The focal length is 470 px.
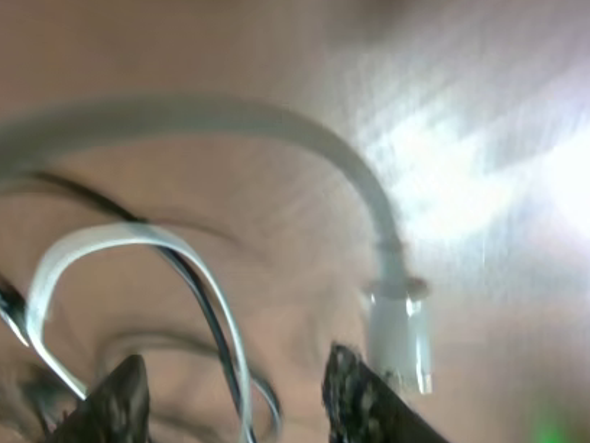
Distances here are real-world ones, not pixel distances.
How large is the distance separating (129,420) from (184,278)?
13.8 cm

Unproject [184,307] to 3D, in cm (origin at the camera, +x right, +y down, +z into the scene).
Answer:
(-5.4, 4.1, 22.1)

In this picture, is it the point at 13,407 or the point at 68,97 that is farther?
the point at 13,407

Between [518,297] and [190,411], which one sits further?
[190,411]

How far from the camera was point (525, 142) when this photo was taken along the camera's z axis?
0.133 m

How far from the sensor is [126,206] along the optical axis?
18.4 centimetres

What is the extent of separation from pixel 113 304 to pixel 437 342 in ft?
0.508

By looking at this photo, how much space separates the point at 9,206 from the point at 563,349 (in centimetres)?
23.4

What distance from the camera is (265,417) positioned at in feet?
0.903

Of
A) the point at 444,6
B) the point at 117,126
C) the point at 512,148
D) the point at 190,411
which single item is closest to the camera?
the point at 444,6

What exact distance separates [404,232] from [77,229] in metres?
0.139

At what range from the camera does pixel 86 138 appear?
0.540 ft

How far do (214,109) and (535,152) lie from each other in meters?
0.091

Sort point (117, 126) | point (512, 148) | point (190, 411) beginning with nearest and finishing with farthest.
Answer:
point (512, 148) < point (117, 126) < point (190, 411)

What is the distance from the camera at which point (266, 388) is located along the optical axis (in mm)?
252

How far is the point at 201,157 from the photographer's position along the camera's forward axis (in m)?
0.159

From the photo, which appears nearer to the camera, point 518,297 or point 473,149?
point 473,149

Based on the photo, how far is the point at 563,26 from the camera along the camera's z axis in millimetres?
114

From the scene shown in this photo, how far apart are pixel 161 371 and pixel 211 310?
0.081 m

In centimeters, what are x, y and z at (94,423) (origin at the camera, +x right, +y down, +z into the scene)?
(-2.7, 2.8, 6.1)

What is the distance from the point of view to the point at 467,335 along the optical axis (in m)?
0.189

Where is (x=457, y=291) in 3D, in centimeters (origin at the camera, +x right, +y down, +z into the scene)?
(5.6, 2.5, 17.5)

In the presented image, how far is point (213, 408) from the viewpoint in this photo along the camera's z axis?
0.285 metres
